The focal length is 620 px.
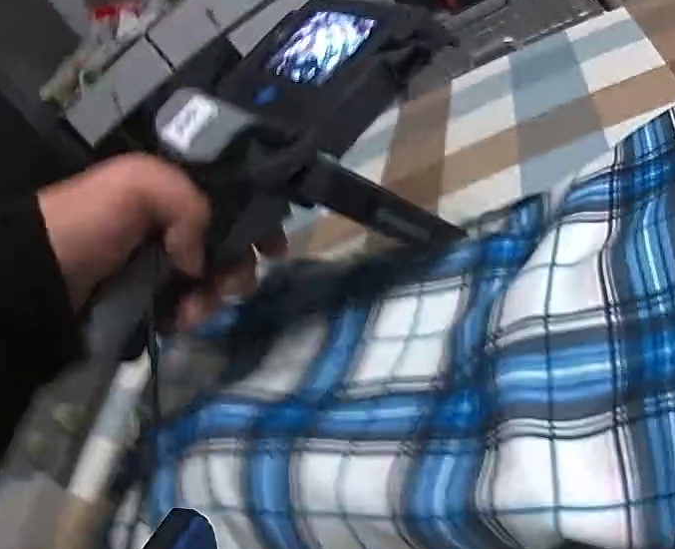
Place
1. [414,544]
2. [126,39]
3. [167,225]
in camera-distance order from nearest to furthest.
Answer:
[414,544]
[167,225]
[126,39]

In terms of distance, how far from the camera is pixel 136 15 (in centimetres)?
162.5

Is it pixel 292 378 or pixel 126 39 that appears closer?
pixel 292 378

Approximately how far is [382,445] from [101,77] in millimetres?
1710

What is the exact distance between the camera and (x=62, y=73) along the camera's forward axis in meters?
1.764

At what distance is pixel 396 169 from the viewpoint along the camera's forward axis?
512 millimetres

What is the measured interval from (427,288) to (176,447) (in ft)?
0.486

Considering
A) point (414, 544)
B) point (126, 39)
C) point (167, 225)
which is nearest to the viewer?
point (414, 544)

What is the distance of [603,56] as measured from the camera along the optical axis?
1.453 feet

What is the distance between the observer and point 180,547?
0.096 m

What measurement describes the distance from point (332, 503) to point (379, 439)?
3.1cm

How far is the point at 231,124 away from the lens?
0.885ft

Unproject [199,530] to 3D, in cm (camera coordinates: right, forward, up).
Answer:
(-2.6, 10.3, -4.5)

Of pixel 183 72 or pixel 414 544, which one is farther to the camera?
pixel 183 72

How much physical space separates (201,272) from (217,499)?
10.2 cm

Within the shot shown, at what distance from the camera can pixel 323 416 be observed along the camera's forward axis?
0.851 ft

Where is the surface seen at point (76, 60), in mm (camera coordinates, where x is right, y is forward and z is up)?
(-837, 1752, 677)

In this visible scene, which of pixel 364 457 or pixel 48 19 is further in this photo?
pixel 48 19

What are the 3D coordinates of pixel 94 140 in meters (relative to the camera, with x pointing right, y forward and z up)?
(-0.753, 1.774, 0.417)

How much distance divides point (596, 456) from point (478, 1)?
117.7 centimetres

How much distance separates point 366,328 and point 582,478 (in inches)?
5.89

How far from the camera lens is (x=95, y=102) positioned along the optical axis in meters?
1.694

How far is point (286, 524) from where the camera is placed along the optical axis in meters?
0.241
